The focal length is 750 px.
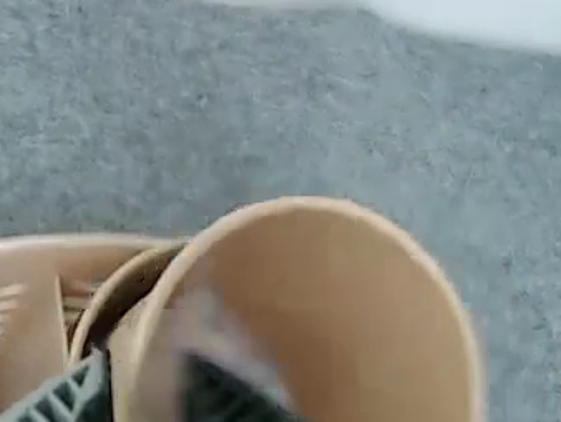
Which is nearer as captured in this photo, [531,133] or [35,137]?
[35,137]

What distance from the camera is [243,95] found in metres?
0.376

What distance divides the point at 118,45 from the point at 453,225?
18.7cm

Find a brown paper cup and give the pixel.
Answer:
(331, 334)

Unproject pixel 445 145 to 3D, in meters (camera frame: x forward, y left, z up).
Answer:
(0.415, -0.085, 0.033)

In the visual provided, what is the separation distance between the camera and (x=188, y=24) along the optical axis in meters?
0.374

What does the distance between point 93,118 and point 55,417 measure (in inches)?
9.52

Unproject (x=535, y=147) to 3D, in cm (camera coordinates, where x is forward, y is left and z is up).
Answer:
(44.1, -13.8, 3.4)

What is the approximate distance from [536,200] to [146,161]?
212mm

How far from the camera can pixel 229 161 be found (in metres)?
0.363

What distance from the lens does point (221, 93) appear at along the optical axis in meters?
0.371

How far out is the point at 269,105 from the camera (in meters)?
0.381

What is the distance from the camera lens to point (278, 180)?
0.372m

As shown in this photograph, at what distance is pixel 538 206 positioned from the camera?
0.423 m

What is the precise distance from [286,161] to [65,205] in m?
0.112

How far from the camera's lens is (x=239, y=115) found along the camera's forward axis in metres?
0.373
